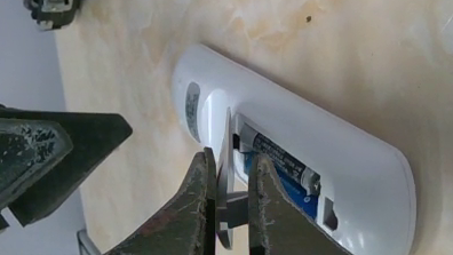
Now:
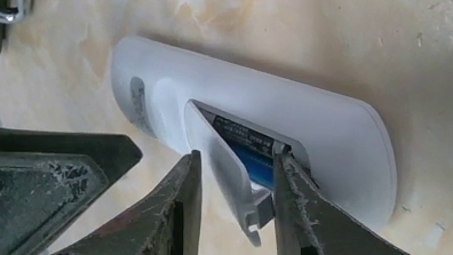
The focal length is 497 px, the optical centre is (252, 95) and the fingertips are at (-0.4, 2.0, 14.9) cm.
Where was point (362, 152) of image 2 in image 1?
[384, 193]
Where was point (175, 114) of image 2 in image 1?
[221, 124]
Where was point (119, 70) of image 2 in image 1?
[180, 73]
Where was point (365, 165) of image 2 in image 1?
[386, 205]
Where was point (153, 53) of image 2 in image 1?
[211, 63]
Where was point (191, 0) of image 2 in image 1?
[245, 15]
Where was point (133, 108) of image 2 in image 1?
[185, 110]
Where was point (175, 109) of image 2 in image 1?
[222, 119]
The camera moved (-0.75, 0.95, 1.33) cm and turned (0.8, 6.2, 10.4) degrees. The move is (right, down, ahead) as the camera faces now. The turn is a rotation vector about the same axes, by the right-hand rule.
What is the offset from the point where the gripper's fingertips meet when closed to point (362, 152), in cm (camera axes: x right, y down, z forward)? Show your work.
Match in image 1: (384, 193)
Lens distortion: small
Corrected for the turn = (384, 193) rotated by (-0.8, -6.2, -10.4) degrees = (344, 178)
Parallax in y = 178 − 152 = 26 px
Pixels from centre = 178 − 95 = 83 px
Depth = (focal length × move down − pixels from centre × move ahead) / parallax = (497 × 0.95 − 83 × 1.33) / 26 = (472.15 − 110.39) / 26 = 361.76 / 26 = 13.9 cm
Right of the camera = (x − centre x) × depth / focal length = (362 − 252) × 13.9 / 497 = 3.1 cm
Down from the camera = (y − centre y) × depth / focal length = (152 − 95) × 13.9 / 497 = 1.6 cm
From the fingertips = (right, down, depth) − fingertips = (3.1, 1.6, 13.9) − (-0.4, 2.0, 14.9) = (3.5, -0.4, -1.0) cm
Between the fingers? maybe
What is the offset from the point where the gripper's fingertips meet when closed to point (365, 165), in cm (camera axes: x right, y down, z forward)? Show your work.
Match in image 1: (386, 205)
Lens distortion: small
Corrected for the turn = (386, 205) rotated by (-0.8, -6.2, -10.4) degrees = (348, 189)
Parallax in y = 189 − 165 = 24 px
Pixels from centre = 189 − 95 = 94 px
Depth = (focal length × move down − pixels from centre × move ahead) / parallax = (497 × 0.95 − 94 × 1.33) / 24 = (472.15 − 125.02) / 24 = 347.13 / 24 = 14.5 cm
Right of the camera = (x − centre x) × depth / focal length = (365 − 252) × 14.5 / 497 = 3.3 cm
Down from the camera = (y − centre y) × depth / focal length = (165 − 95) × 14.5 / 497 = 2.0 cm
From the fingertips = (right, down, depth) − fingertips = (3.3, 2.0, 14.5) − (-0.4, 2.0, 14.9) = (3.7, 0.0, -0.4) cm
Between the fingers? maybe
